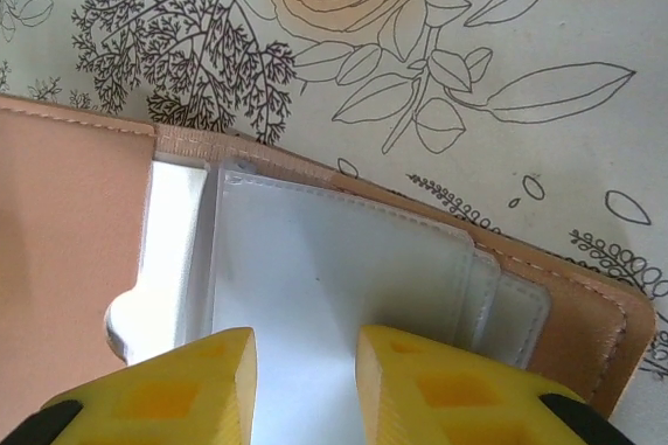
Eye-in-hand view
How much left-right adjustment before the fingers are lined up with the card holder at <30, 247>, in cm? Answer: left: 6.5 cm
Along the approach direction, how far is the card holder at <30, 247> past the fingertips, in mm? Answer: 20 mm
